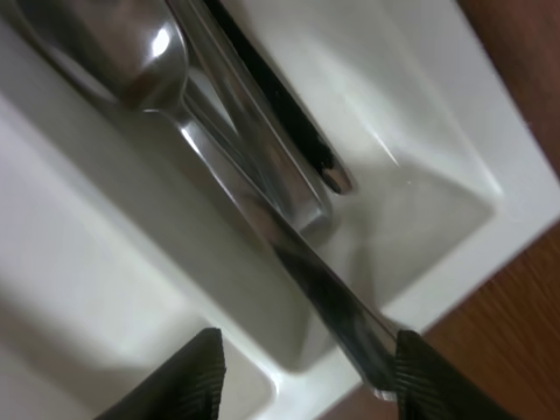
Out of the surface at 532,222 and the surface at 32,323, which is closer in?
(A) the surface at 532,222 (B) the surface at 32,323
A
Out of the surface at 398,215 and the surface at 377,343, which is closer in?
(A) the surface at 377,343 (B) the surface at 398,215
A
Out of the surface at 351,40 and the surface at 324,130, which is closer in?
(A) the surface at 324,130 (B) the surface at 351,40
B
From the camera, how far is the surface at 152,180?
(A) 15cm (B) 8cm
A
